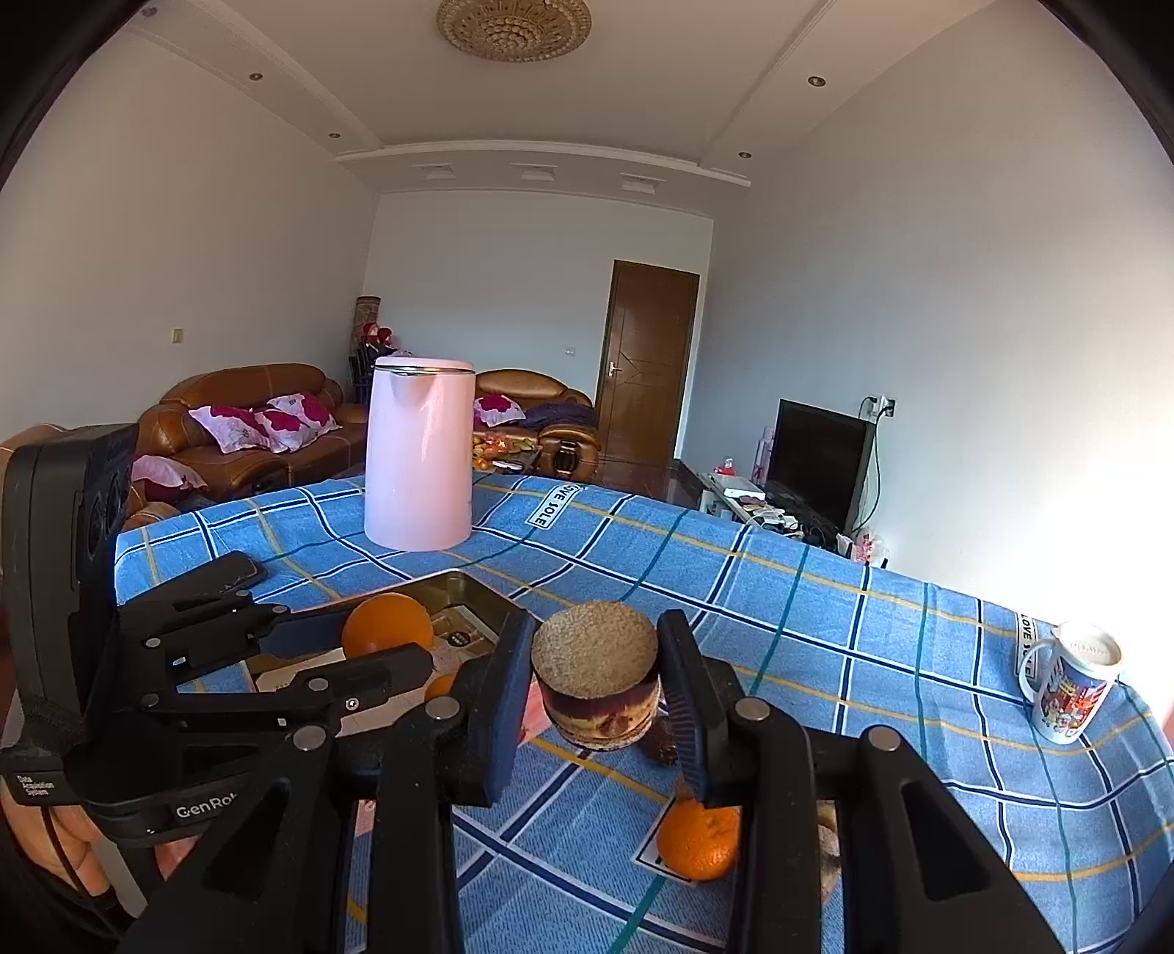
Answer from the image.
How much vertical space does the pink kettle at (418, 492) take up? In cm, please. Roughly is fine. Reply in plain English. It stands 20 centimeters high.
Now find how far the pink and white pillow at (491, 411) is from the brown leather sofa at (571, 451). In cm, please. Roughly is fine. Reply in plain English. Around 74 centimeters, point to point.
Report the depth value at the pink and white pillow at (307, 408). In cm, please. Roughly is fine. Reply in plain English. The camera is 252 centimeters from the pink and white pillow at (307, 408).
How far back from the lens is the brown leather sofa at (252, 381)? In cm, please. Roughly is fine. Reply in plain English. Approximately 225 centimeters.
